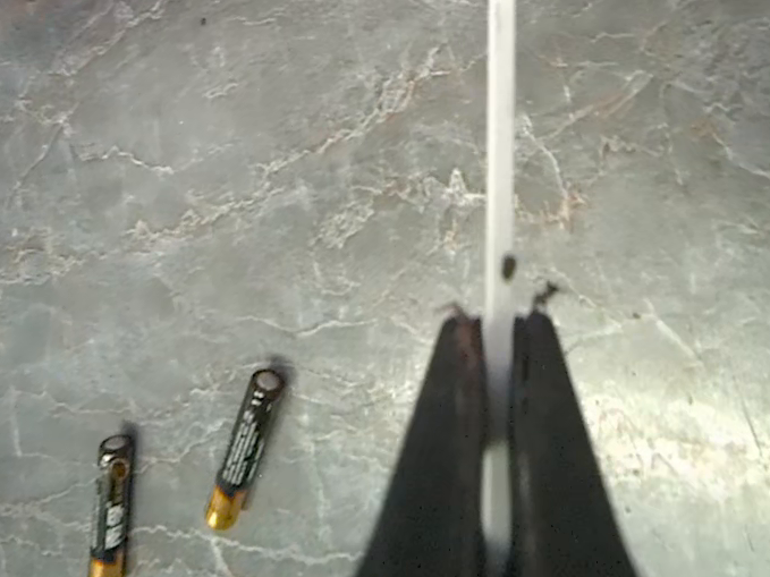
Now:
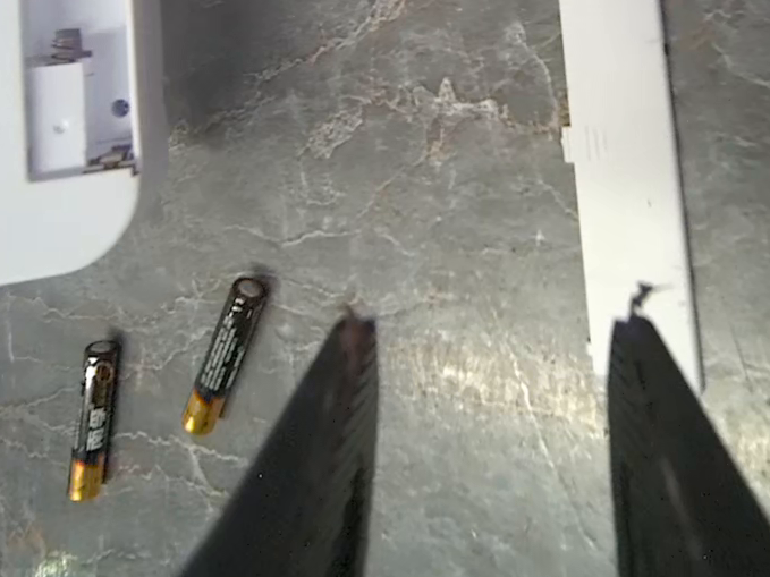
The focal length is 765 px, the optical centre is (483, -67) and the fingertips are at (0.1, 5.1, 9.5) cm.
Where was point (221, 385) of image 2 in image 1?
[243, 478]
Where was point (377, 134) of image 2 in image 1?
[389, 224]
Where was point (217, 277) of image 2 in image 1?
[232, 368]
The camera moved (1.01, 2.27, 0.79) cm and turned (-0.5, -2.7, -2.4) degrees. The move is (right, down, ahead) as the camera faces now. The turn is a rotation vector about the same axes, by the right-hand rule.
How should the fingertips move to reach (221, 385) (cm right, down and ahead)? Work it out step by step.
In image 1: (243, 478)
Lens distortion: small, but non-square pixels can throw off triangulation
Depth by eye ~ 22.3 cm
Right of the camera ~ -7.7 cm
Down from the camera ~ 12.3 cm
From the fingertips = (right, down, depth) - fingertips = (-7.7, 12.3, 22.3) - (0.1, 5.1, 9.5) = (-7.8, 7.2, 12.8) cm
Would closing now pinch that exact spot? no
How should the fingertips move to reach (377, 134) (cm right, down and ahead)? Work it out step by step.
In image 1: (389, 224)
Lens distortion: small, but non-square pixels can throw off triangulation
Depth by eye ~ 21.3 cm
Right of the camera ~ -3.0 cm
Down from the camera ~ 5.2 cm
From the fingertips = (right, down, depth) - fingertips = (-3.0, 5.2, 21.3) - (0.1, 5.1, 9.5) = (-3.1, 0.1, 11.8) cm
Would closing now pinch that exact spot? no
